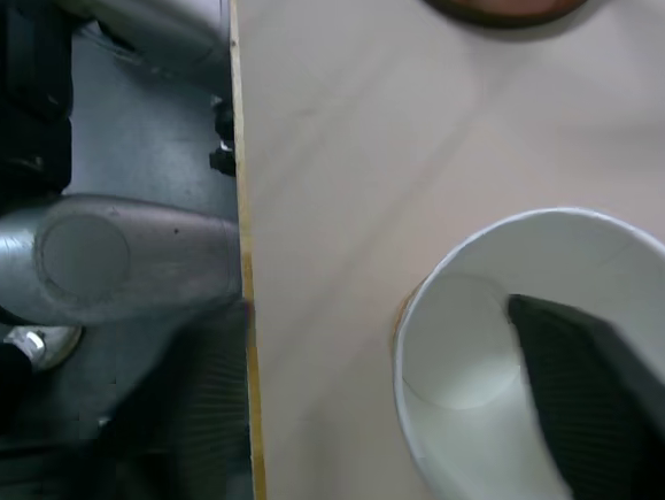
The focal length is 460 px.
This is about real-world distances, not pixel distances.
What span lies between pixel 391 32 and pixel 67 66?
0.237m

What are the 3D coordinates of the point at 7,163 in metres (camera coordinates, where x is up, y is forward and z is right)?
(0.052, 0.269, -0.196)

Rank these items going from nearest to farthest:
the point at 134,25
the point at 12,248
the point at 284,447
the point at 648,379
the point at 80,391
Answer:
the point at 648,379 < the point at 284,447 < the point at 12,248 < the point at 134,25 < the point at 80,391

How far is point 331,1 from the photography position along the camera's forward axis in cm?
19.2

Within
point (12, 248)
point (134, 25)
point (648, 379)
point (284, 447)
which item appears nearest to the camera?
point (648, 379)

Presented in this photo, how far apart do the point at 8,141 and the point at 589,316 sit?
12.26 inches

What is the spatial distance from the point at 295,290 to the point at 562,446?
0.118m

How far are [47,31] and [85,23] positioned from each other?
7.5 centimetres

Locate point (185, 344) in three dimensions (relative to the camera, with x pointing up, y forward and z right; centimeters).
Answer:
(-1.6, 7.6, -2.5)

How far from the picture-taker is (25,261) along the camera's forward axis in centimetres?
27.1

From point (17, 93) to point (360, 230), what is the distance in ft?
0.737

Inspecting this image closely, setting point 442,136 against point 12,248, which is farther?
point 12,248

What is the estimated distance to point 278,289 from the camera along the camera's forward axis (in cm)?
18.2

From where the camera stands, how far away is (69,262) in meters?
0.285

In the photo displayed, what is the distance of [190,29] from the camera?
38.8cm

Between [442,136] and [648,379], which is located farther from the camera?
[442,136]

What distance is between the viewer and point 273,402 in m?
0.178

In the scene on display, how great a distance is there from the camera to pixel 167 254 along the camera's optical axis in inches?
13.59

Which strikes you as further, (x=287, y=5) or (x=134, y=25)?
(x=134, y=25)

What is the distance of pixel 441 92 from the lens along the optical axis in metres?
0.190

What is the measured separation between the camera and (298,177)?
18.6 cm

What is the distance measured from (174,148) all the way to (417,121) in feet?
3.379

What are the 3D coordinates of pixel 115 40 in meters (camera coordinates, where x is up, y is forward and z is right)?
(0.174, 0.373, -0.181)
